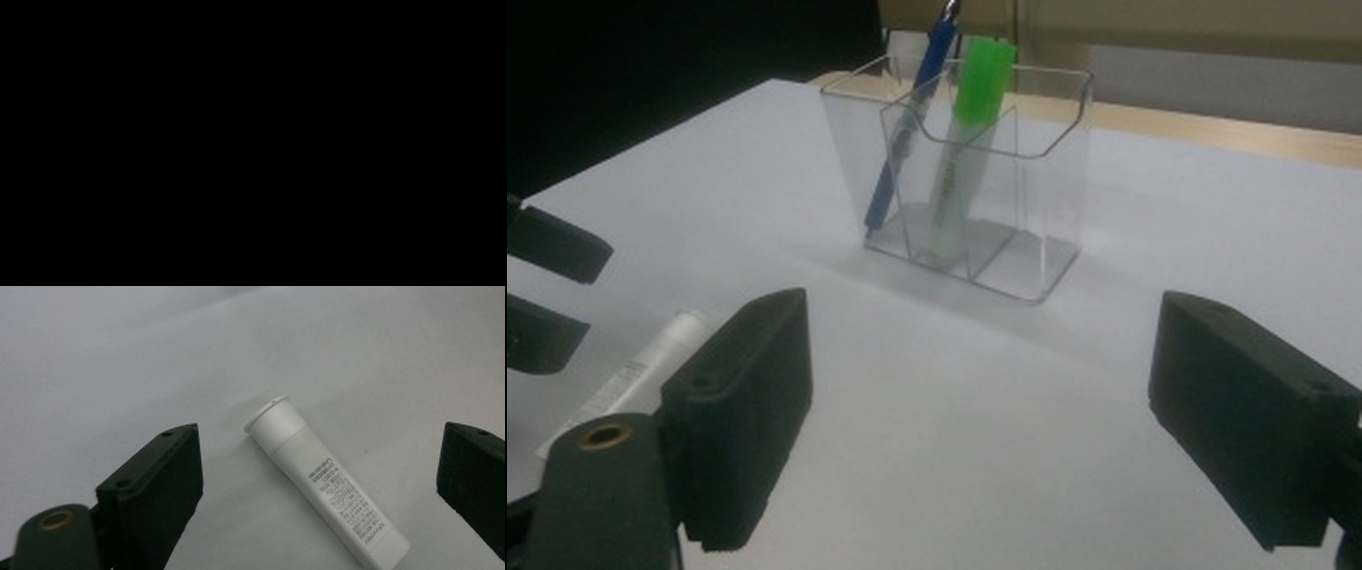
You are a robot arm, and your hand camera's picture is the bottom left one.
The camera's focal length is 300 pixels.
Query: Compute the real length of the white tube near (x=325, y=495). Reply in plain English.
Result: 8.6 cm or so.
Query: Can I get the width of the white tube near (x=325, y=495)? Reply in plain English.
Result: About 2.0 cm.
